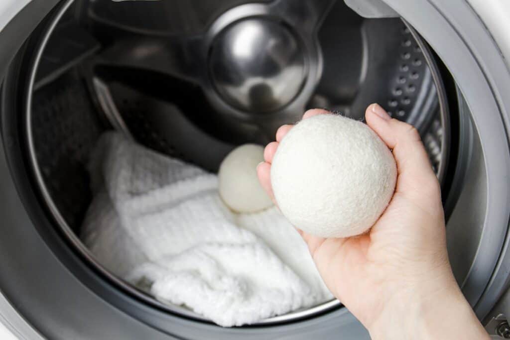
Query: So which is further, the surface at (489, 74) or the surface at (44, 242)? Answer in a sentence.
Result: Of the surface at (489, 74) and the surface at (44, 242), the one sitting further away is the surface at (44, 242).
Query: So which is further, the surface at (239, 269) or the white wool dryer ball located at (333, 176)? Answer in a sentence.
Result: Of the surface at (239, 269) and the white wool dryer ball located at (333, 176), the one sitting further away is the surface at (239, 269).
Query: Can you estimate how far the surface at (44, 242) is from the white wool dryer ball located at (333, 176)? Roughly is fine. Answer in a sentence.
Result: A string stretched from the white wool dryer ball located at (333, 176) to the surface at (44, 242) would measure 8 inches.
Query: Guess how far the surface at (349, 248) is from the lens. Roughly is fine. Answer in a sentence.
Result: Relative to the camera, the surface at (349, 248) sits at a depth of 19 inches.
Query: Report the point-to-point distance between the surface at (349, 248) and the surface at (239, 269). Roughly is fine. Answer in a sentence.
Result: distance from the surface at (349, 248) to the surface at (239, 269) is roughly 4 inches
